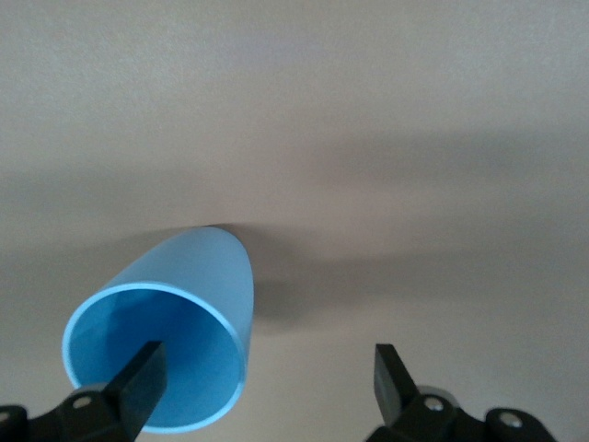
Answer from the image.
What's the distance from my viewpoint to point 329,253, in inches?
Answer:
9.9 inches
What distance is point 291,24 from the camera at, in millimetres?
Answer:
204 millimetres
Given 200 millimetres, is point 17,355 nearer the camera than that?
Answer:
Nope
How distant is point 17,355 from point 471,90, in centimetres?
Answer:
38.2 centimetres
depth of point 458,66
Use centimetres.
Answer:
21.1 centimetres
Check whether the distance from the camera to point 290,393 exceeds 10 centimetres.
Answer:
Yep
